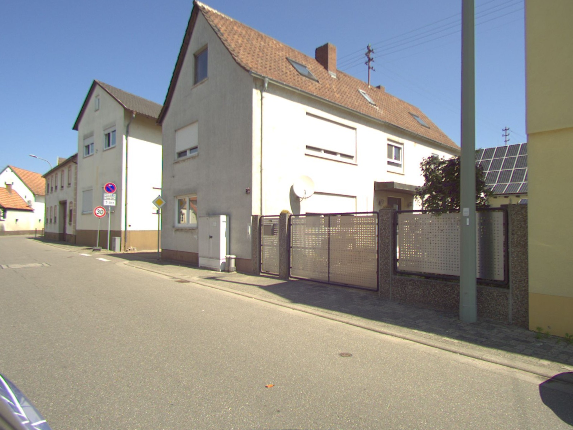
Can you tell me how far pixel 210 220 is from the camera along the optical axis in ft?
38.7

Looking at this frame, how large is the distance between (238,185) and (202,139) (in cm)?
307

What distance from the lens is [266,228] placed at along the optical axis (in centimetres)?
1010

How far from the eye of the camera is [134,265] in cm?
1374

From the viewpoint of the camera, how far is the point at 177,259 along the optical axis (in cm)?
1451

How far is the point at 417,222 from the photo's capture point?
678cm

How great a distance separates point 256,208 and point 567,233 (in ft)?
24.9

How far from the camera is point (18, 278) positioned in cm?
986

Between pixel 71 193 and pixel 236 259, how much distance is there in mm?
21540

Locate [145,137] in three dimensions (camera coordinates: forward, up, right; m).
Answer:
(21.54, 4.53, -8.42)

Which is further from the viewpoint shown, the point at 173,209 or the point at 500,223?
the point at 173,209

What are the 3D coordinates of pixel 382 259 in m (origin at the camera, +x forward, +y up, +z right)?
(7.23, -0.87, 1.95)

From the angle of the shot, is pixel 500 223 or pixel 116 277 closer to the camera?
pixel 500 223

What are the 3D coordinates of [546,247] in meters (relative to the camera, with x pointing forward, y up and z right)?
(5.10, -0.45, 3.76)

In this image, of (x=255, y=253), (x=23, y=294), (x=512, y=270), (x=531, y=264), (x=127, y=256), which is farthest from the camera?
(x=127, y=256)

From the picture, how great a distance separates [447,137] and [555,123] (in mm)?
19719

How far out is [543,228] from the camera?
16.7 ft

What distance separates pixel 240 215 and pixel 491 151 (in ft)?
101

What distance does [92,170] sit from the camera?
918 inches

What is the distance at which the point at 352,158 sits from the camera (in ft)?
46.9

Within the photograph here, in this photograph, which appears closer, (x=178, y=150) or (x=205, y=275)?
(x=205, y=275)

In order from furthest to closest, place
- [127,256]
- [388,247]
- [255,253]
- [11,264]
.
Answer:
[127,256], [11,264], [255,253], [388,247]

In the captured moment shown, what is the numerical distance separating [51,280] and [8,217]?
45.6 m
